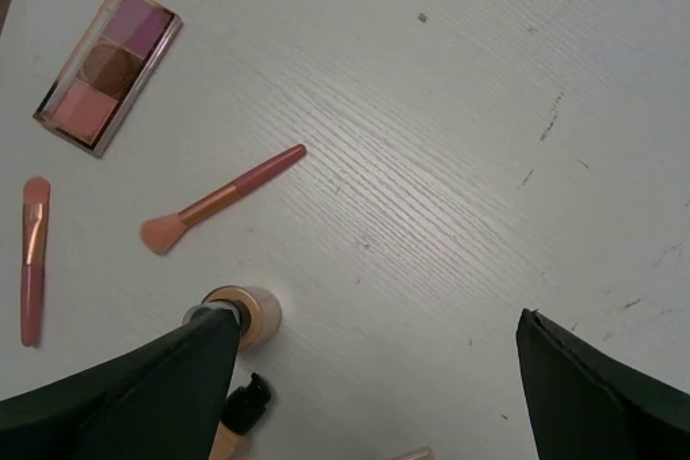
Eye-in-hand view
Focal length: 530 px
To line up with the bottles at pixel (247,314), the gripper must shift left.
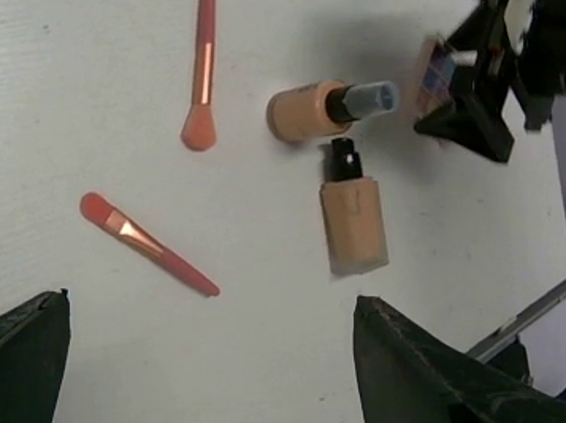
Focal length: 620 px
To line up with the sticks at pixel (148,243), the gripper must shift left.
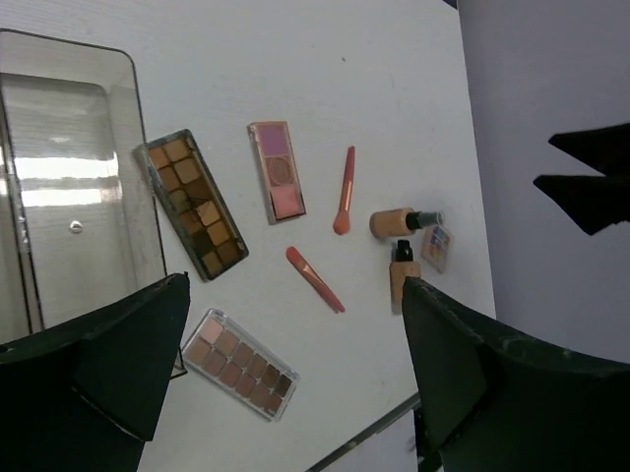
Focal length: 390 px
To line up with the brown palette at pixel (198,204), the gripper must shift left.
